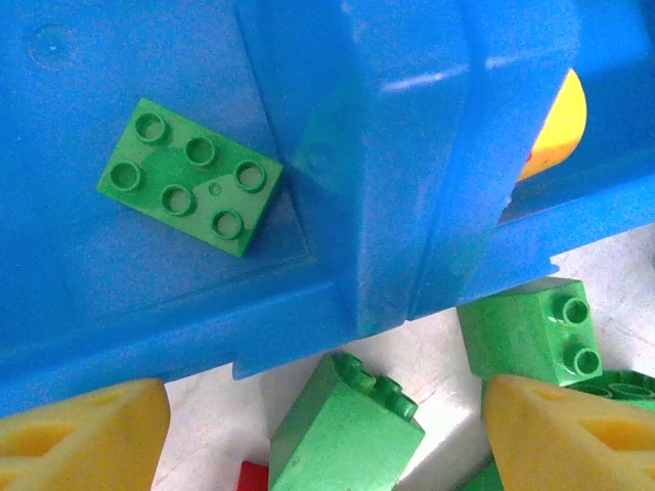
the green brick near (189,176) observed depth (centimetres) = 12.0
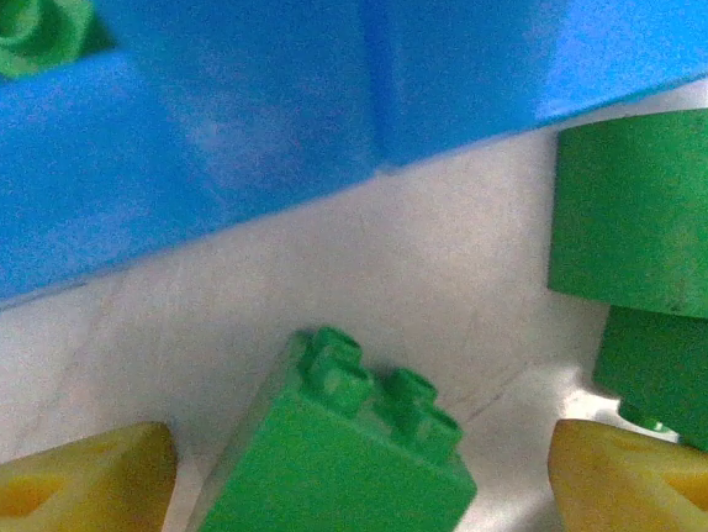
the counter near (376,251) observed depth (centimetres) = 9.4
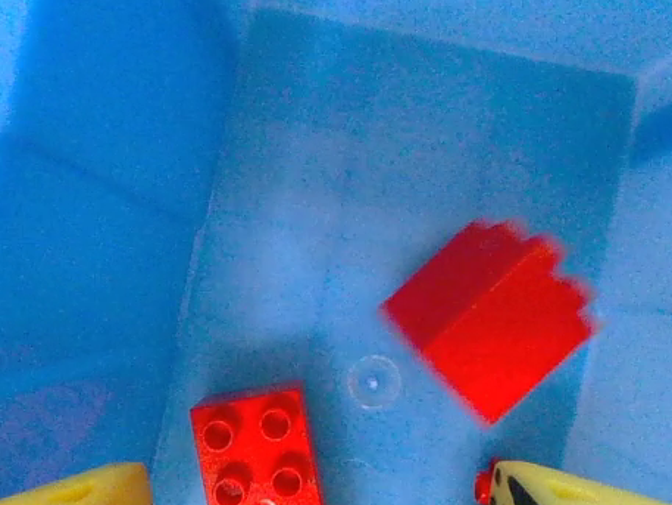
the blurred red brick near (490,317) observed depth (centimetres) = 13.0
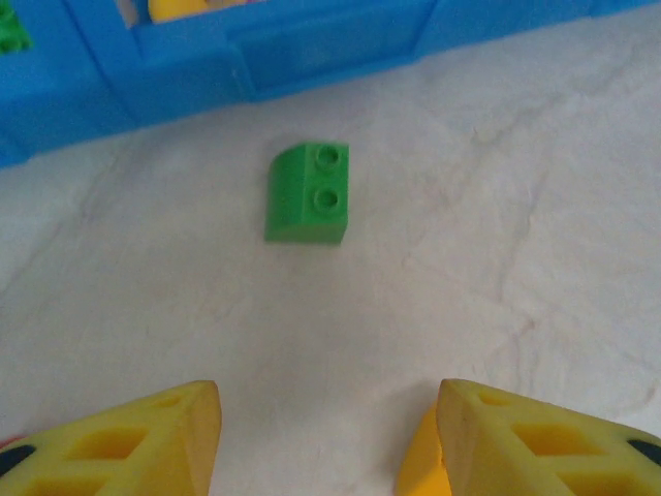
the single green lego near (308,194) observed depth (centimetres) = 14.2
